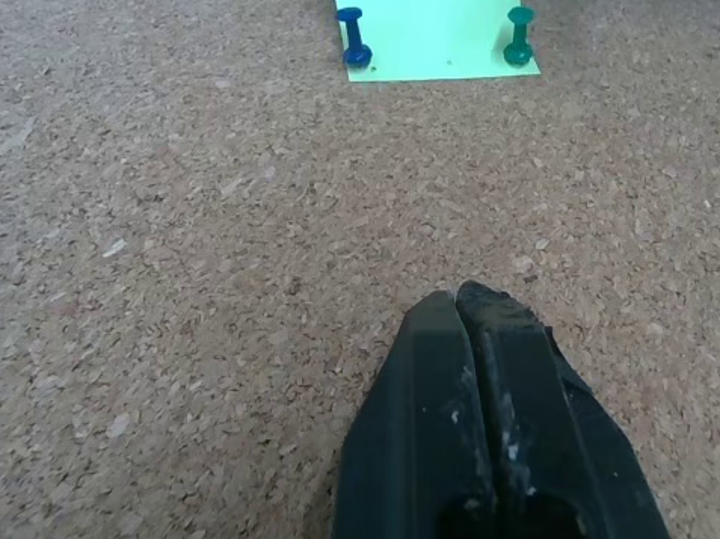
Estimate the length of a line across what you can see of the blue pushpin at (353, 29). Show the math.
Actual span ≈ 1.5 cm
Endpoints: (350, 8), (359, 68)
Span in pixels = √((359 − 350)² + (68 − 8)²) = 61 px
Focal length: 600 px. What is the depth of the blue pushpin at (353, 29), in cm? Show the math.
Depth = focal length × actual span / span in pixels = 600 × 1.5 / 61 = 14.8 cm
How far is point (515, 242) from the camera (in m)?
0.12
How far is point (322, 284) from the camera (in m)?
0.11
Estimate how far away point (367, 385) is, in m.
0.10
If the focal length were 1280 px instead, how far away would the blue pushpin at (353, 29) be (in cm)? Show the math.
Depth = focal length × actual span / span in pixels = 1280 × 1.5 / 61 = 31.5 cm
